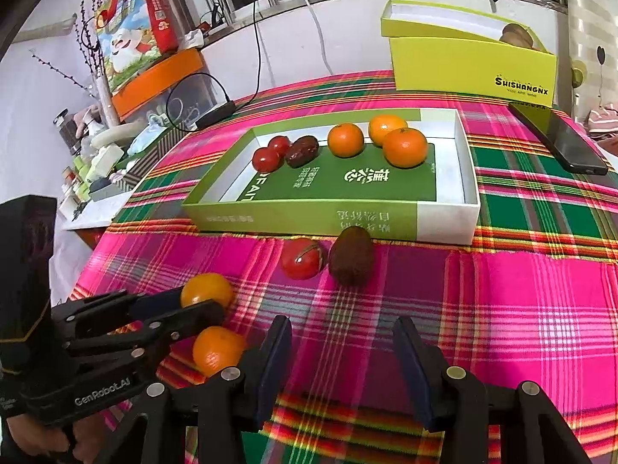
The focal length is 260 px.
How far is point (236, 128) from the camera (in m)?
0.407
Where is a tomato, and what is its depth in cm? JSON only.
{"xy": [301, 258], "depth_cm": 16.3}
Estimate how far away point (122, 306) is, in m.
0.138
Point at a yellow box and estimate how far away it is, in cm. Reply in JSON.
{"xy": [470, 66], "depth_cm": 28.3}
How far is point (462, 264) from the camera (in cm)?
15.4
